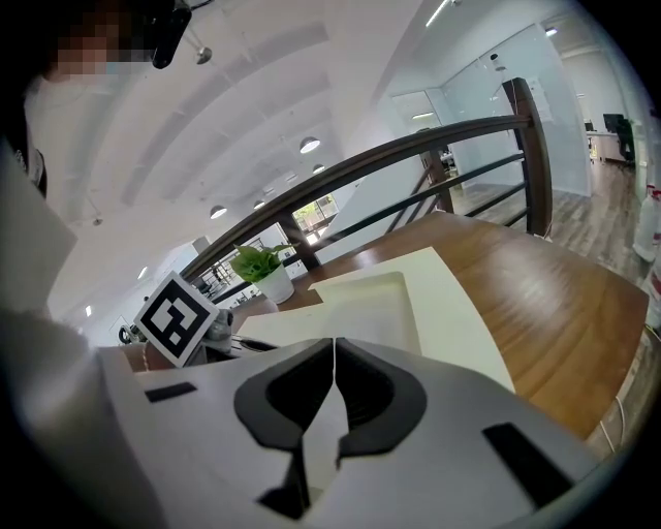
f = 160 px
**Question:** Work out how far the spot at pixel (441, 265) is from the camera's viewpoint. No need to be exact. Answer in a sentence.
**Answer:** The estimated depth of the spot at pixel (441, 265) from the camera is 184 millimetres.

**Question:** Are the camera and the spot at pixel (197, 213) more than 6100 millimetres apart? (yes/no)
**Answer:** no

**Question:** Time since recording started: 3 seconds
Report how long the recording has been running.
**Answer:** 3 seconds

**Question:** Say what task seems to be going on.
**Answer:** Unclear; perhaps tabletop manipulation with a gripper.

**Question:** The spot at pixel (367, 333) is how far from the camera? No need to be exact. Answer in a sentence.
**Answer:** The distance from the camera to the spot at pixel (367, 333) comes out to 219 millimetres.

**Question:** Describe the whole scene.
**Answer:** A gripper with black jaws points over a brown wooden table, where a small potted plant, a pale cream flat item and a black-and-white square marker can be seen. A dark railing runs behind the table. Beyond it is a bright white indoor space with hanging lamps, glass panels and a wood-look floor.

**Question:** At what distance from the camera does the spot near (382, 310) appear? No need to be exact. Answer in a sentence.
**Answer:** The estimated depth of the spot near (382, 310) from the camera is 243 millimetres.

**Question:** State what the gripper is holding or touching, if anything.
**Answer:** Nothing; its jaws look empty.

